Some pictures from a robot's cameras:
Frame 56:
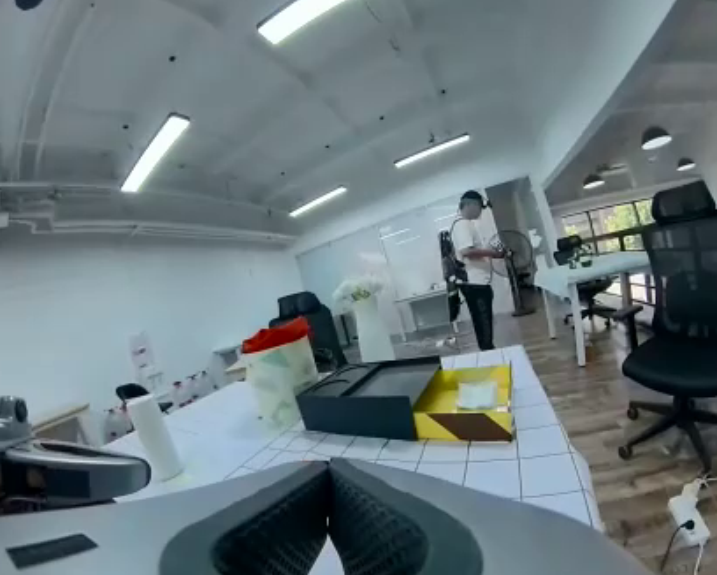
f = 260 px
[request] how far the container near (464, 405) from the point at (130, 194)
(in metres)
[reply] Approximately 4.65 m.
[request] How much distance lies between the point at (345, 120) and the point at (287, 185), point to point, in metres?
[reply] ~1.85 m
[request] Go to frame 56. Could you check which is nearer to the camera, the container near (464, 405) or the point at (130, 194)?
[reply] That's the container near (464, 405).
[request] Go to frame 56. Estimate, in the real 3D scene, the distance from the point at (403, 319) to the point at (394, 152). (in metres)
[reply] ~3.26 m
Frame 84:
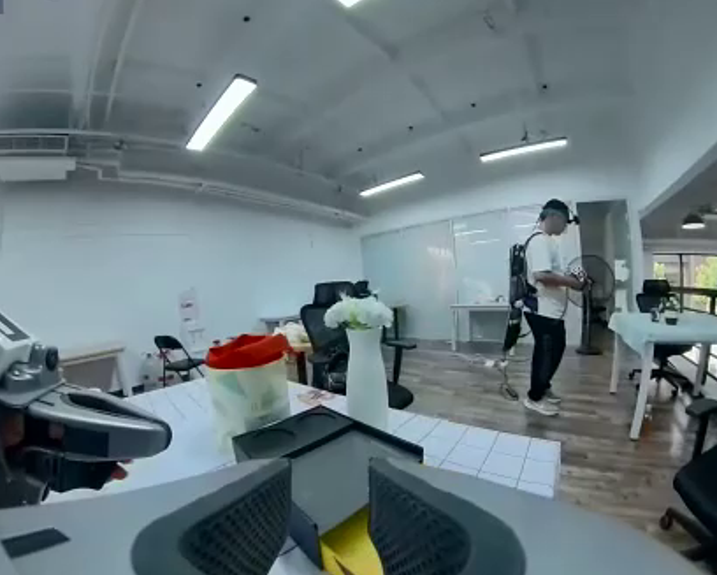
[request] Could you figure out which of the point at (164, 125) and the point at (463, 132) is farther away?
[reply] Looks like the point at (463, 132).
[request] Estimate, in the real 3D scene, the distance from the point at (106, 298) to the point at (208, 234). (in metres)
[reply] Roughly 1.75 m.
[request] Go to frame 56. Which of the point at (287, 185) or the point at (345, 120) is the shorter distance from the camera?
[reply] It looks like the point at (345, 120) is nearer.
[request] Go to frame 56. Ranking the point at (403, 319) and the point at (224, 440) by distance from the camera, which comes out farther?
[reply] The point at (403, 319) is farther.
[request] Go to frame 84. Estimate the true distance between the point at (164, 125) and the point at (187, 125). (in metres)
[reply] 0.31 m or so.
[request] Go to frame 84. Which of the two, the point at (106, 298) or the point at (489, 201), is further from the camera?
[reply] The point at (489, 201) lies farther out.
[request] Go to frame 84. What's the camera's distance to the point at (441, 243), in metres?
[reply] Maybe 5.01 m.
